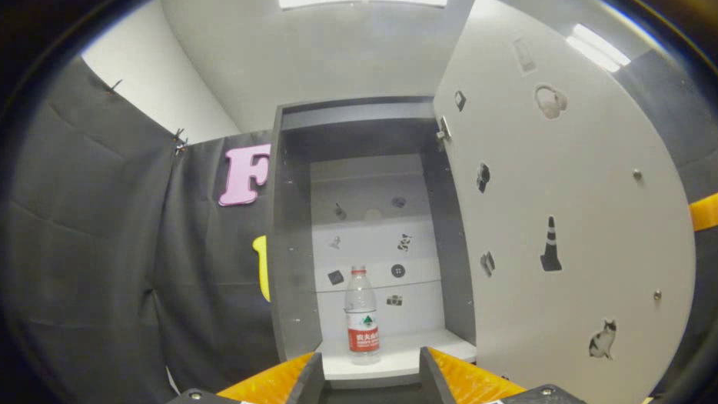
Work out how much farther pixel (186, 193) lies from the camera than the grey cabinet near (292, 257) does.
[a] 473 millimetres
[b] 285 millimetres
a
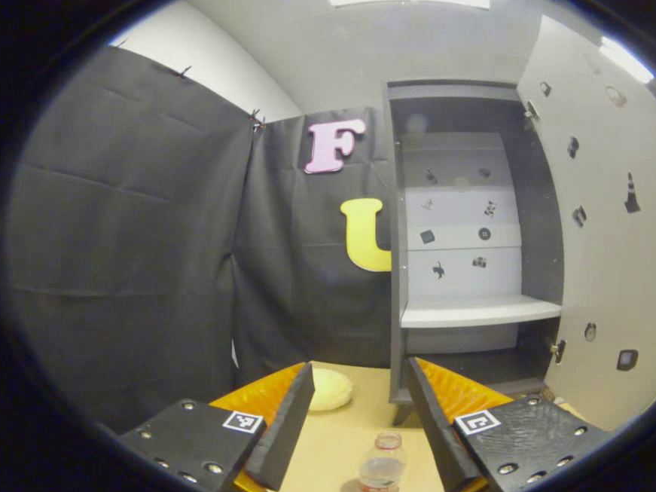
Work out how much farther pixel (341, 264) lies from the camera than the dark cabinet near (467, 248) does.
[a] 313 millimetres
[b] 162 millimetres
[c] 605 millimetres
a
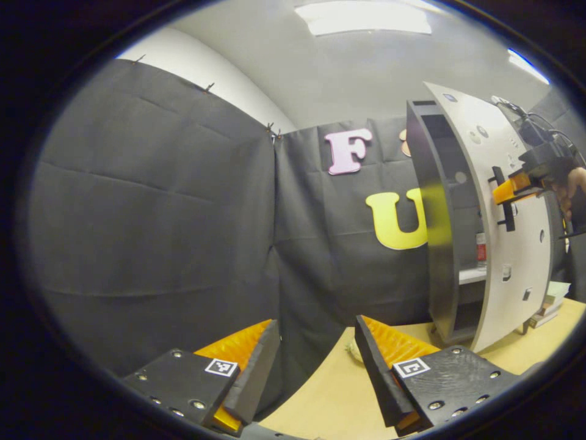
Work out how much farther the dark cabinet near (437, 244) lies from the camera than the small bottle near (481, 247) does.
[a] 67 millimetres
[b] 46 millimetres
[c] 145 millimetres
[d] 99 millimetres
c
